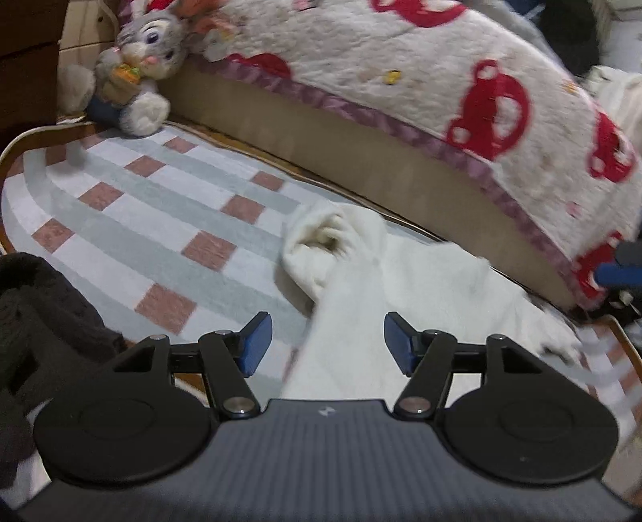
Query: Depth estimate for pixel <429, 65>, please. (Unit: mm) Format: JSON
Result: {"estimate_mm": 554}
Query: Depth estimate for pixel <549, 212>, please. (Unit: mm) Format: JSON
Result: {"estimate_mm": 632}
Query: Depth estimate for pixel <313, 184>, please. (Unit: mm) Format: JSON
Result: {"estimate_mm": 736}
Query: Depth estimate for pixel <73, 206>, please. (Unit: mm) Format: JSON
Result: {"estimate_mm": 378}
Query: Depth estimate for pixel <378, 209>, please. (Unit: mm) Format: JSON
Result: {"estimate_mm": 760}
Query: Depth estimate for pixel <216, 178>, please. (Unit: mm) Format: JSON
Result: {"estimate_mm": 592}
